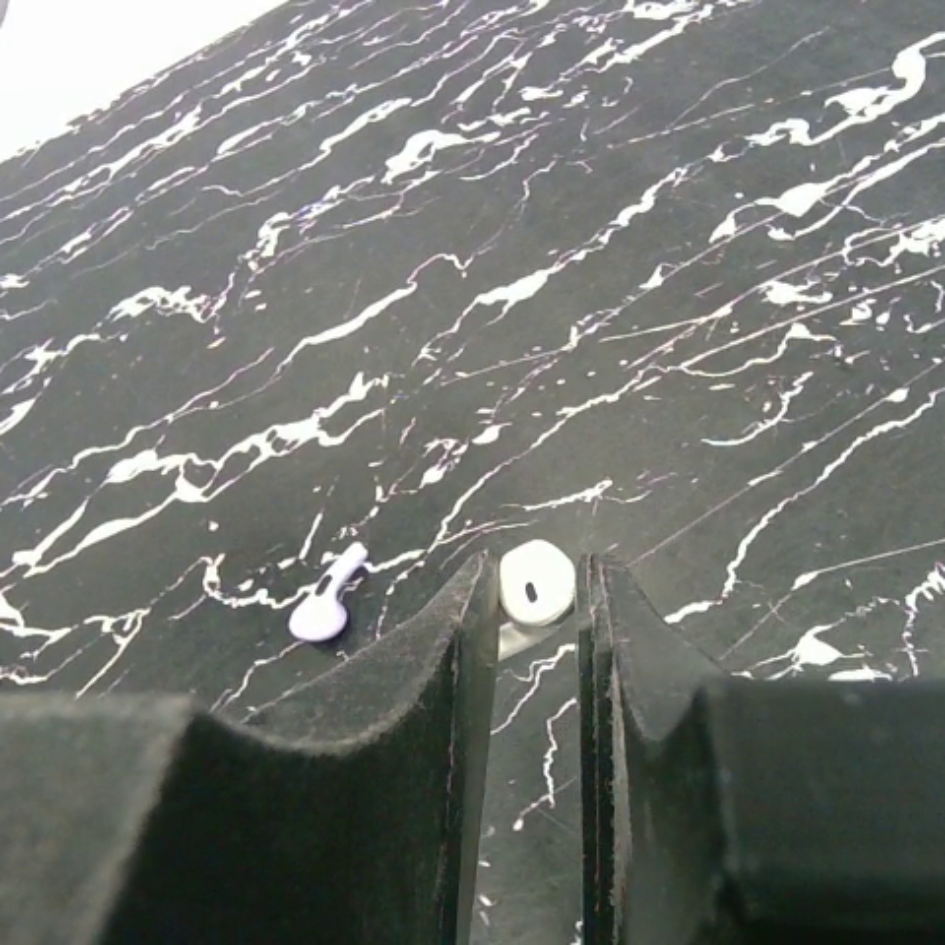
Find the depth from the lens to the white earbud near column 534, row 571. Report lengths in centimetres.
I'd say 14.5 cm.
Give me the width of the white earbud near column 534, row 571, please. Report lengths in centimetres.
Just about 1.4 cm.
